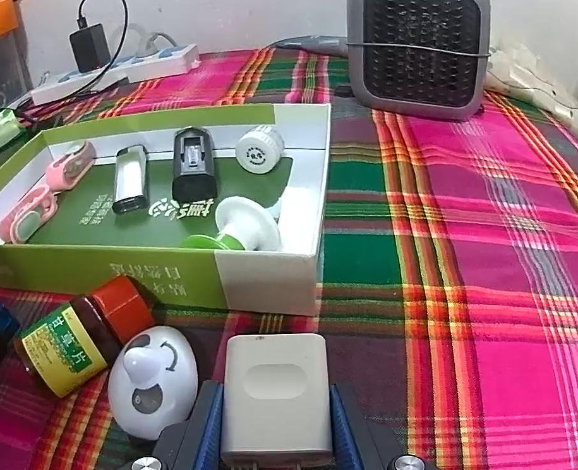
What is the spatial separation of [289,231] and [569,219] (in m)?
0.182

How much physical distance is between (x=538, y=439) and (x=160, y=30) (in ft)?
2.174

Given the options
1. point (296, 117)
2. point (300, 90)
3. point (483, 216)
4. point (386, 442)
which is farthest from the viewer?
point (300, 90)

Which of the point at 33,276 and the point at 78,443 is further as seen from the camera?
the point at 33,276

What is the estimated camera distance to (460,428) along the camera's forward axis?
0.387 feet

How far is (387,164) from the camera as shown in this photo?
25.3 cm

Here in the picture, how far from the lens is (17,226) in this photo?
20.1cm

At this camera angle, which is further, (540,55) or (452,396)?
(540,55)

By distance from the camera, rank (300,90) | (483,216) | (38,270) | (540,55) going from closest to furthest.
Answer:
1. (38,270)
2. (483,216)
3. (300,90)
4. (540,55)

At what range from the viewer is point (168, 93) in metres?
0.401

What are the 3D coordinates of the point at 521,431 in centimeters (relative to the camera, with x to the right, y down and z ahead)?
(8.9, 6.9, 11.3)

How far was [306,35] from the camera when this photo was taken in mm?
526

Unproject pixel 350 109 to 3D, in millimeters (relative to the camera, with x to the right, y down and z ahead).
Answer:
(53, -107, 317)

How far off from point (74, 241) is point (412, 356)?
19.4 centimetres

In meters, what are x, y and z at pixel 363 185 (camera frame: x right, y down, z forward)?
(0.045, -0.031, 0.234)

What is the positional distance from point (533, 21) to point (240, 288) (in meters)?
0.595

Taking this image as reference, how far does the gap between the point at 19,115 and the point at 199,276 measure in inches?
15.23

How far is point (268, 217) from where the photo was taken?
0.165 metres

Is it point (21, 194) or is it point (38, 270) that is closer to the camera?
point (38, 270)

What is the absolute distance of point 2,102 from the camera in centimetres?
53.8

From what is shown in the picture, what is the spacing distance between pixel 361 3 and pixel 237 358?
0.915ft

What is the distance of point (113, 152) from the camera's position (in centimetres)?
28.3

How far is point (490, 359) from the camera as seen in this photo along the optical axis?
0.455 ft
